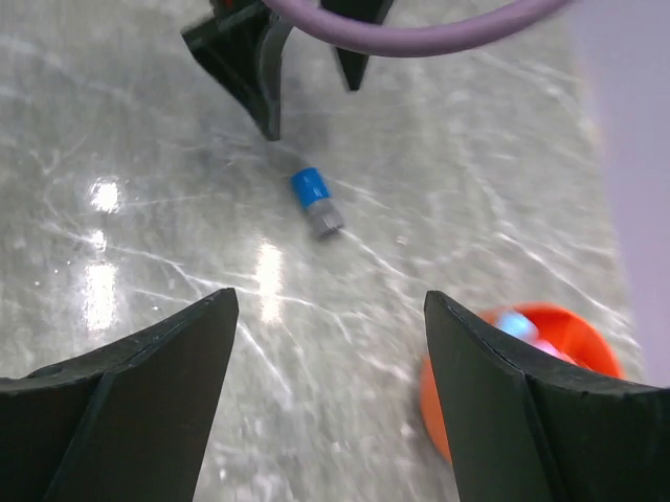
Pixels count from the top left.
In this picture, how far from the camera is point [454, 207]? Approx. 17.1 inches.
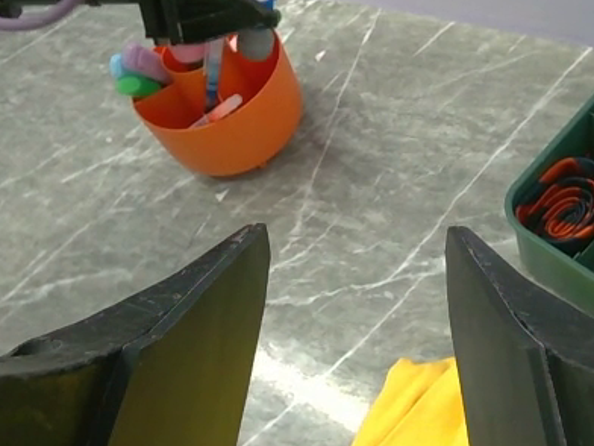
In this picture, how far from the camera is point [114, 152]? Approx. 26.8 inches.
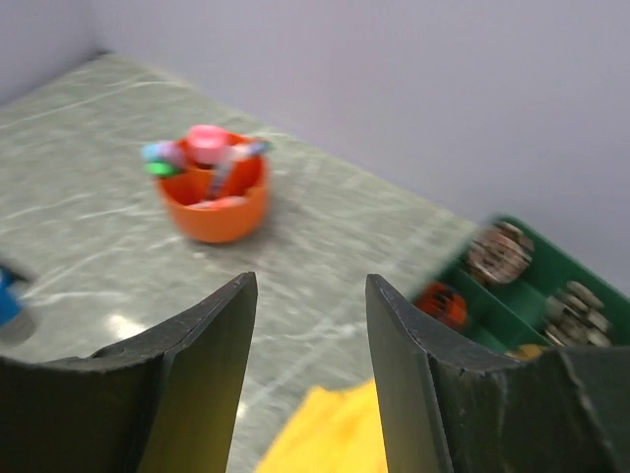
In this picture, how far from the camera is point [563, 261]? Approx. 19.9 inches.
